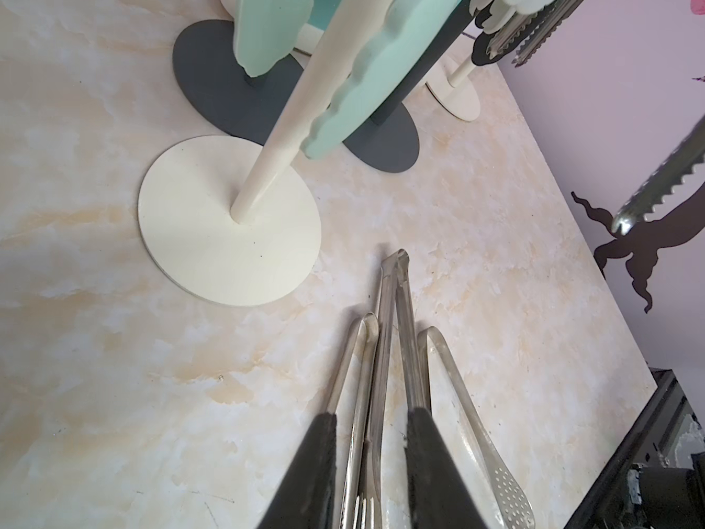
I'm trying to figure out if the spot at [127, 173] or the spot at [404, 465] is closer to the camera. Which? the spot at [127, 173]
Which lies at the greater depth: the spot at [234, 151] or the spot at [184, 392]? the spot at [234, 151]
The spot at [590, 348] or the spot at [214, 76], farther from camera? the spot at [590, 348]
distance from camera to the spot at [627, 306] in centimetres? approximately 68 cm
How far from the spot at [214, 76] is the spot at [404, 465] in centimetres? approximately 35 cm
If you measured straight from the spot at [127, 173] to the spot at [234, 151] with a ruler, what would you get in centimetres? approximately 8 cm
